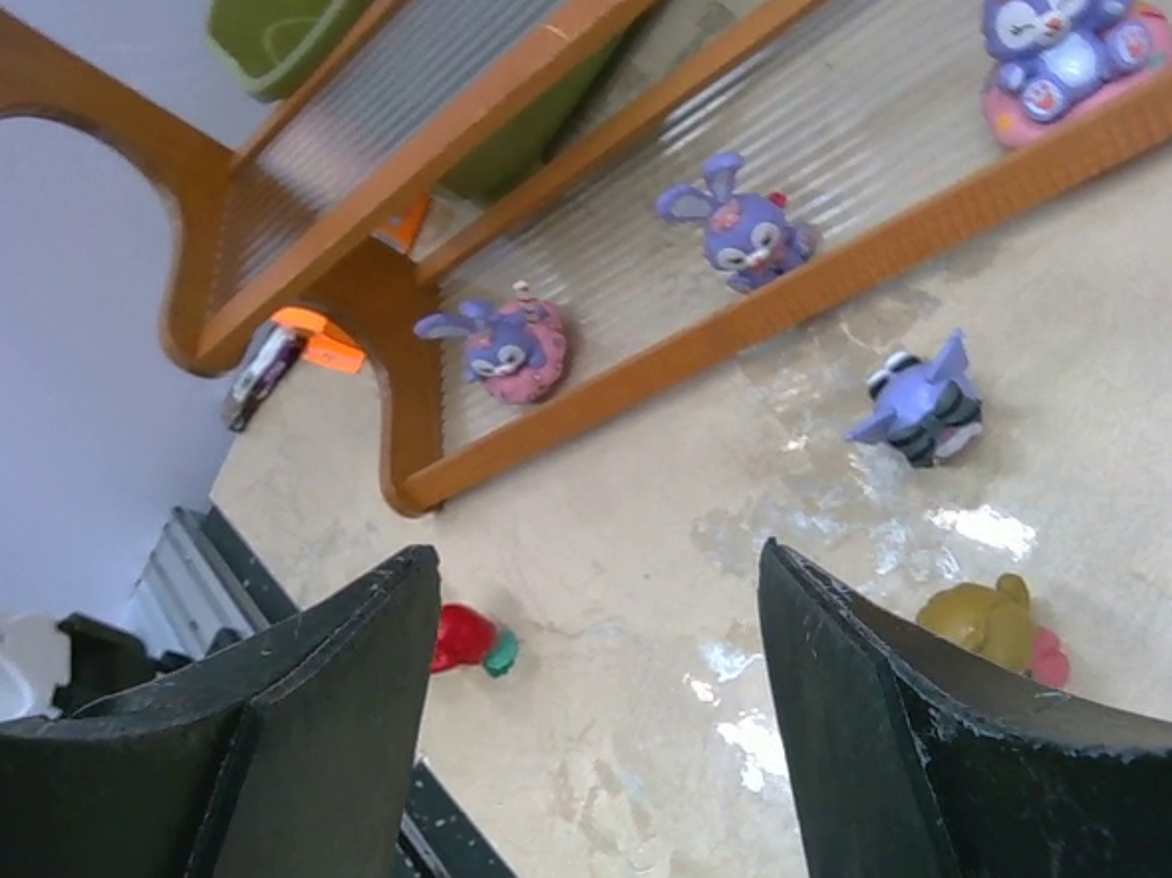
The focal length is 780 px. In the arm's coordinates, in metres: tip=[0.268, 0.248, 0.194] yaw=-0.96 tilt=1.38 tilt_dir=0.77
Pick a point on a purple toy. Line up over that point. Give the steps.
Purple toy: pixel (1065, 36)
Going straight down, the gripper lands at: (925, 688)
Offset right in the image ~ 0.102 m
Offset up in the image ~ 0.210 m
Image right, in the arm's axes = (cos(yaw), sin(yaw)) = (cos(-0.96), sin(-0.96)) = (0.574, -0.819)
Image up, in the arm's axes = (-sin(yaw), cos(yaw)) = (0.819, 0.574)
Move = offset right * image right + offset up * image up = 0.102 * (0.574, -0.819) + 0.210 * (0.819, 0.574) = (0.231, 0.037) m
New position = tip + move = (0.268, 0.248) + (0.231, 0.037) = (0.499, 0.285) m
Distance to move = sqrt(0.231**2 + 0.037**2) = 0.234 m
Lined up before moving (within 0.02 m)? 0.234 >= 0.02, so no
